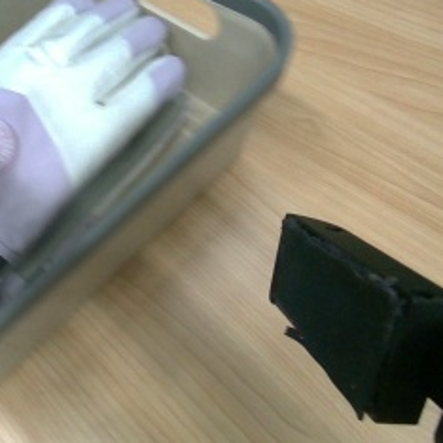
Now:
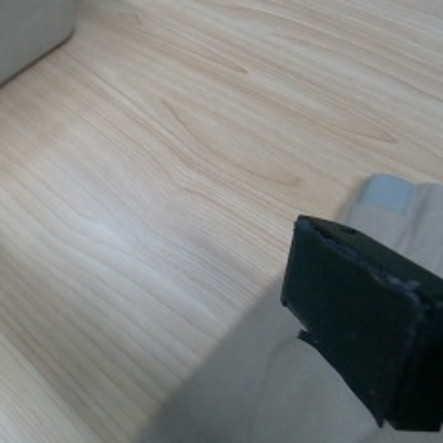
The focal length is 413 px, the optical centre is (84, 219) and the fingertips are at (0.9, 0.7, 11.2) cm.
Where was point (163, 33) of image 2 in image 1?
[351, 151]
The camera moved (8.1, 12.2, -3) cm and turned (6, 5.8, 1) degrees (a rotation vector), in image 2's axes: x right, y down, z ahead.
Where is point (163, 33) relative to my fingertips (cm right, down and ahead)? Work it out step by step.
Same point in image 1: (351, 151)
Lens distortion: small
Without the rotation = (351, 151) rotated by (-6, -5.8, -1) degrees = (292, 193)
Disparity in y = 193 − 33 = 160 px
Pixels from centre = 193 − 219 = -26 px
Depth = (focal length × move down − pixels from centre × move ahead) / disparity = (413 × 12.2 − (-26) × (-3)) / 160 = (5038.6 − 78) / 160 = 4960.6 / 160 = 31.0 cm
Right of the camera ≈ 6.0 cm
Down from the camera ≈ -14.1 cm
From the fingertips = (right, down, depth) − fingertips = (6.0, -14.1, 31.0) − (0.9, 0.7, 11.2) = (5.1, -14.8, 19.8) cm
Between the fingers? no
